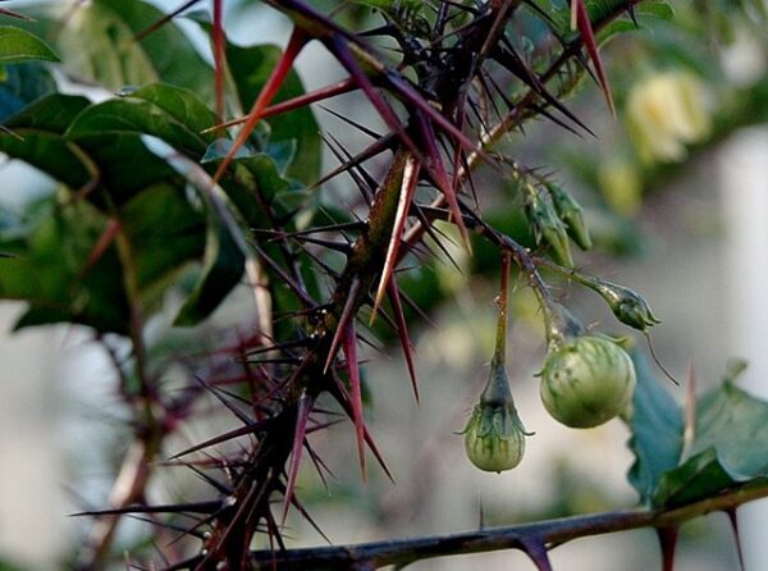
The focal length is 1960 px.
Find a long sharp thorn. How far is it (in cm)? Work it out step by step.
Position in the image: (397, 228)
Edges: (371, 323), (415, 158)
Size in the image = sqrt((415 - 371)**2 + (323 - 158)**2) = 171 px
Real size ~ 2.3 cm
Depth = focal length * real size / size in the image = 1960 * 2.3 / 171 = 26.4 cm
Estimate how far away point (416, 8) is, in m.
0.288
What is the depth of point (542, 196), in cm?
31.1
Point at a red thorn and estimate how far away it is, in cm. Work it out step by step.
Position in the image: (293, 103)
Edges: (202, 133), (353, 83)
Size in the image = sqrt((353 - 202)**2 + (133 - 83)**2) = 159 px
Real size ~ 2.2 cm
Depth = focal length * real size / size in the image = 1960 * 2.2 / 159 = 27.1 cm
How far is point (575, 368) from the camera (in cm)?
29.0
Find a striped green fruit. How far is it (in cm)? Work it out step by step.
Position in the image: (586, 382)
Edges: (544, 406), (629, 356)
Size in the image = sqrt((629 - 544)**2 + (406 - 356)**2) = 99 px
Real size ~ 1.5 cm
Depth = focal length * real size / size in the image = 1960 * 1.5 / 99 = 29.7 cm
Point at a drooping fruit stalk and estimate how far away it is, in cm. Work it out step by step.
Position in the image: (497, 407)
Edges: (494, 471), (504, 254)
Size in the image = sqrt((504 - 494)**2 + (471 - 254)**2) = 217 px
Real size ~ 3.3 cm
Depth = focal length * real size / size in the image = 1960 * 3.3 / 217 = 29.8 cm
